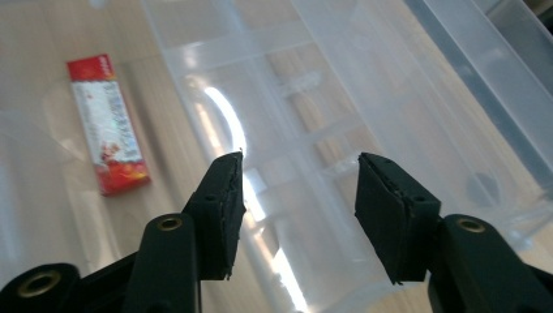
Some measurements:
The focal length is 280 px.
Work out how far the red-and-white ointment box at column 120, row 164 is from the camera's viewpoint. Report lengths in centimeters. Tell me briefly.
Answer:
The red-and-white ointment box at column 120, row 164 sits about 24.6cm away.
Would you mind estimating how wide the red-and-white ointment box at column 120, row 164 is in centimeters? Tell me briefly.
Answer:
roughly 3.7cm
